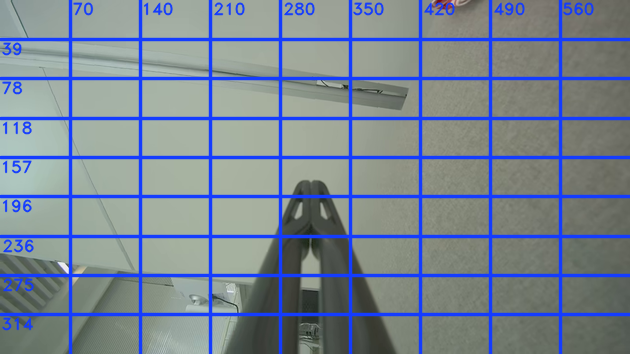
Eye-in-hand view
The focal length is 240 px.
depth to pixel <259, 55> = 60.6 cm
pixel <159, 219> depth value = 96.5 cm
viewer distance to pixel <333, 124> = 71.4 cm
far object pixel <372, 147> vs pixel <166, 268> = pixel <166, 268>
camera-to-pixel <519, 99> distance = 15.8 cm
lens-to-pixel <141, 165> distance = 81.3 cm
